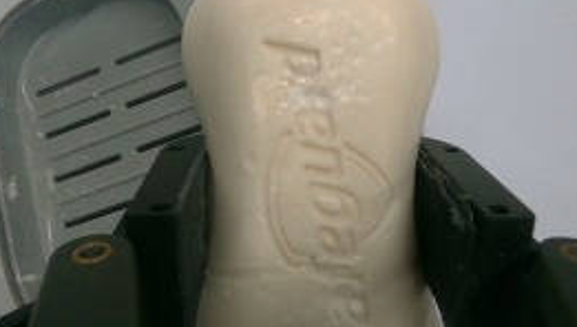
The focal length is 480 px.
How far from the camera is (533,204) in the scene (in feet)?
0.673

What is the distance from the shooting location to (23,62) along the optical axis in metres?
0.166

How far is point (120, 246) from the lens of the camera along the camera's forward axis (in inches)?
2.69

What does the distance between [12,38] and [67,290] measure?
13.3 centimetres

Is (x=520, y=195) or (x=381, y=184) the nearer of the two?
(x=381, y=184)

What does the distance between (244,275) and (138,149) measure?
0.308 feet

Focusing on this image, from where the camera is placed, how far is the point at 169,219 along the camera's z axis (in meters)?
0.068

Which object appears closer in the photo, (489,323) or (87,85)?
(489,323)

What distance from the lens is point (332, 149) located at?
0.078 m

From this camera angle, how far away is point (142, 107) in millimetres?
160

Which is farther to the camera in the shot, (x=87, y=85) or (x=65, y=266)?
(x=87, y=85)

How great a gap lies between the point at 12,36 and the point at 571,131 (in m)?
0.227

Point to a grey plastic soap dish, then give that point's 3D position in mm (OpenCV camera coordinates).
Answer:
(47, 153), at (-81, -3, 160)

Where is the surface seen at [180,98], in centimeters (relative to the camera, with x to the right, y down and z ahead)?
(-3.6, -2.1, 15.8)

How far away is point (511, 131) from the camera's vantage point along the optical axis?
0.697 ft

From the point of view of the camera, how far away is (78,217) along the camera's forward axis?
6.12 inches

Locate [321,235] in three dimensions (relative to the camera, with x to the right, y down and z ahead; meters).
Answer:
(0.005, 0.012, 0.077)

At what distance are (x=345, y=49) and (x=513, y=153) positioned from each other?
0.158 m
